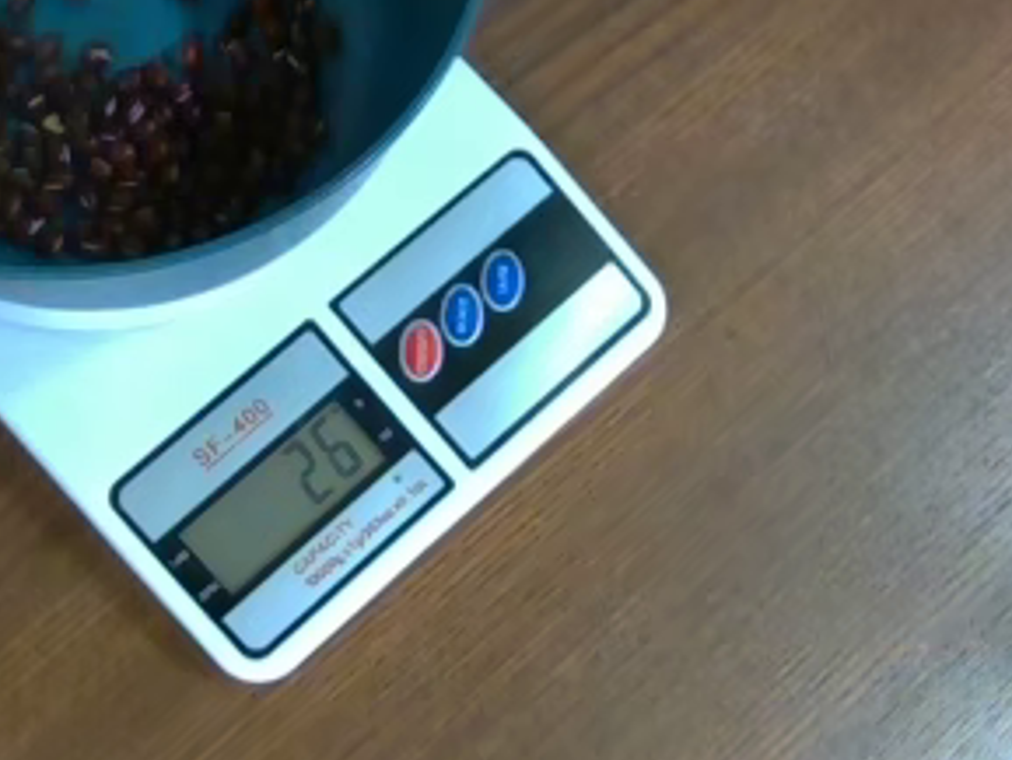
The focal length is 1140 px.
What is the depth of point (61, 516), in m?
0.30
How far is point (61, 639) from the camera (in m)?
0.29
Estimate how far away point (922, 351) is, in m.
0.32
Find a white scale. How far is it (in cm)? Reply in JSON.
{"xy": [274, 436], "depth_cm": 28.5}
